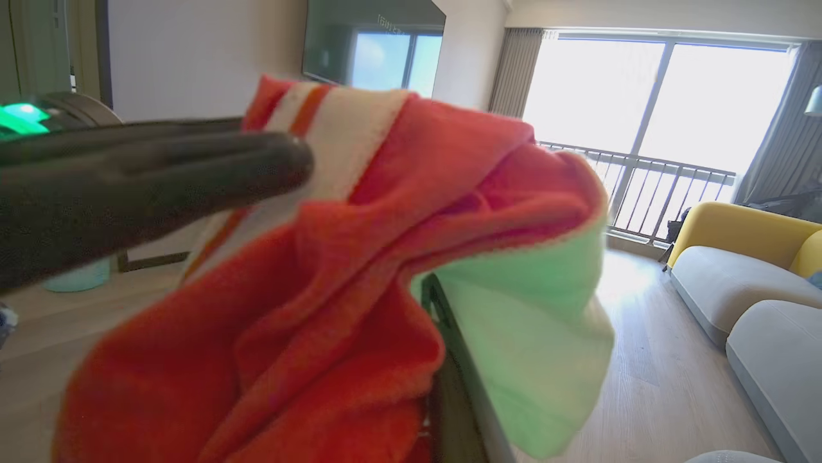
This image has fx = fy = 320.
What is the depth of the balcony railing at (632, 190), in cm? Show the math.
True size ~ 73.8 cm
Edges: (626, 233), (638, 156)
Size in the image = sqrt((638 - 626)**2 + (233 - 156)**2) = 78 px
Depth = focal length * true size / size in the image = 320 * 73.8 / 78 = 302.8 cm
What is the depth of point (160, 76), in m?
1.070
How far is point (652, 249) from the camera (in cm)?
286.9
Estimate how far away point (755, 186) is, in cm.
240.7
